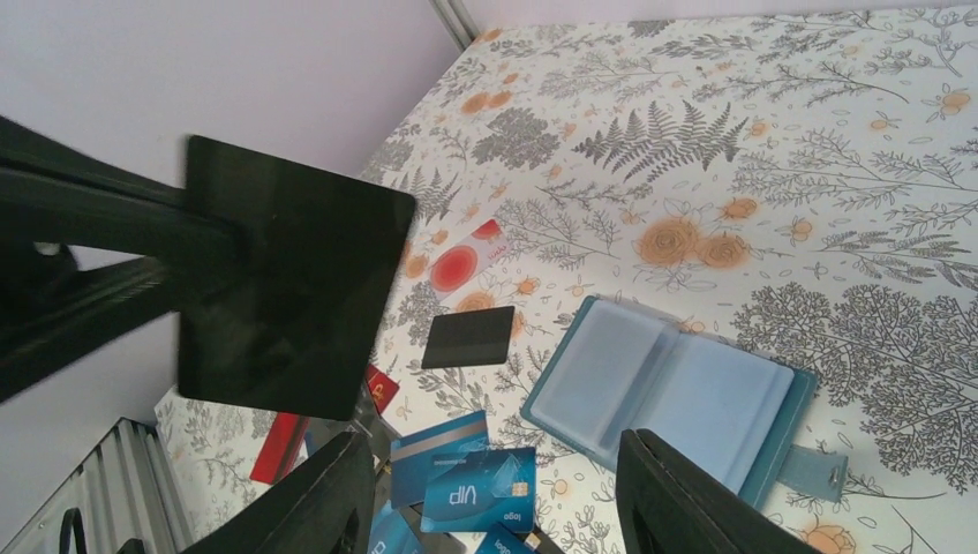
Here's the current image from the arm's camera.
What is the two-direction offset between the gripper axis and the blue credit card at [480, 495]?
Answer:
left 0.014 m / down 0.206 m
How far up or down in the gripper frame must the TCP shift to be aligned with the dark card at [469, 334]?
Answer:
down 0.152 m
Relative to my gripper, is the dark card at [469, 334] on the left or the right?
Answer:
left
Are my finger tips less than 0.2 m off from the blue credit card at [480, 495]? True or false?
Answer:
false
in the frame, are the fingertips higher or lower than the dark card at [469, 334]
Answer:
lower
